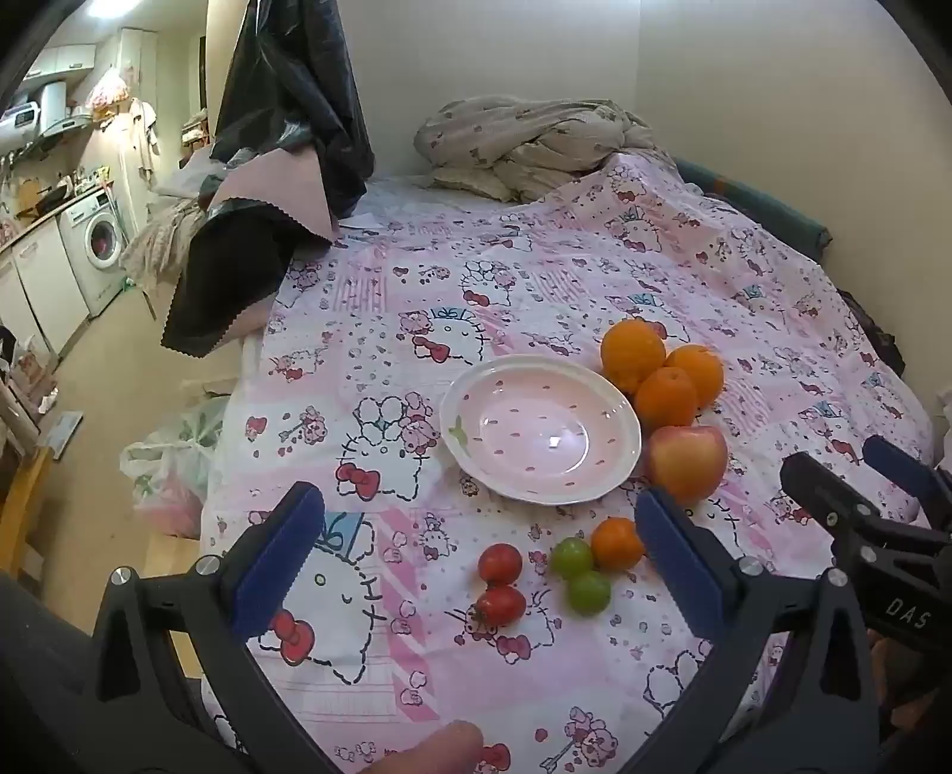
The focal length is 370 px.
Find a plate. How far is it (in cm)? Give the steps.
Position in the image: (540, 428)
Edges: (440, 408), (640, 450)
Size in pixels = √((640 − 440)² + (450 − 408)²) = 204 px
Real size ≈ 19.8 cm
Distance from the camera = focal length × real size / size in pixels = 370 × 19.8 / 204 = 35.9 cm
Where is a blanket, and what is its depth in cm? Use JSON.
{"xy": [504, 149], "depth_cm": 97.8}
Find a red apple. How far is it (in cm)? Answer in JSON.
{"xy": [685, 458], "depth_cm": 27.4}
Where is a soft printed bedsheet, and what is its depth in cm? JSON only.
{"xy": [378, 651], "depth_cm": 19.3}
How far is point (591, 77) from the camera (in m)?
1.296
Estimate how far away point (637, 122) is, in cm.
95.2
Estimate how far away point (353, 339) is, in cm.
44.7
